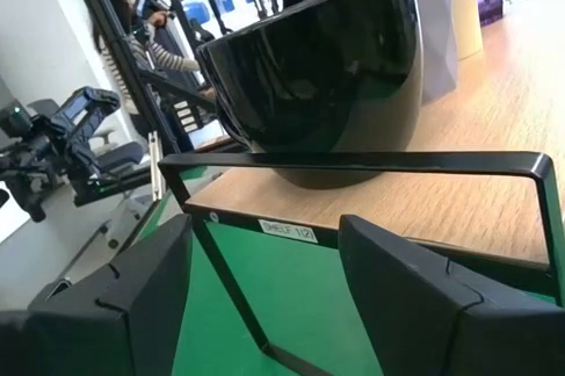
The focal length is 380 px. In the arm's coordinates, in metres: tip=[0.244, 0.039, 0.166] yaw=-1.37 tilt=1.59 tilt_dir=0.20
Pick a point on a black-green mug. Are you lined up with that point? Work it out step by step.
Black-green mug: at (335, 63)
Going straight down, the gripper lands at: (313, 321)
Error right in the image ~ 0.042 m
Error up in the image ~ 0.059 m
Image right, in the arm's axes = (cos(yaw), sin(yaw)) = (cos(-1.37), sin(-1.37)) = (0.199, -0.980)
Image up, in the arm's axes = (-sin(yaw), cos(yaw)) = (0.980, 0.199)
Move = error right * image right + error up * image up = 0.042 * (0.199, -0.980) + 0.059 * (0.980, 0.199) = (0.066, -0.029) m
Goal = tip + move = (0.244, 0.039) + (0.066, -0.029) = (0.310, 0.010) m
Distance to move = sqrt(0.066**2 + (-0.029)**2) = 0.072 m
Lined up (within 0.02 m)? 0.072 >= 0.02, so no
